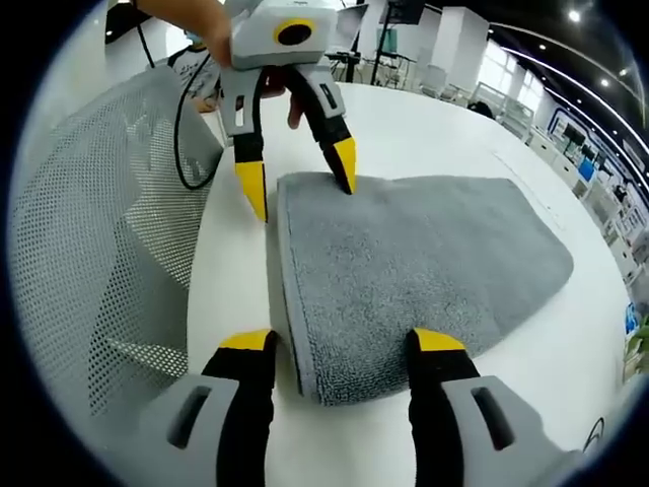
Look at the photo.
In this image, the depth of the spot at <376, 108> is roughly 0.436 m.
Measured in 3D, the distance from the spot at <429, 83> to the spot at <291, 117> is 3.667 m.
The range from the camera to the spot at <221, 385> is 0.053 m.
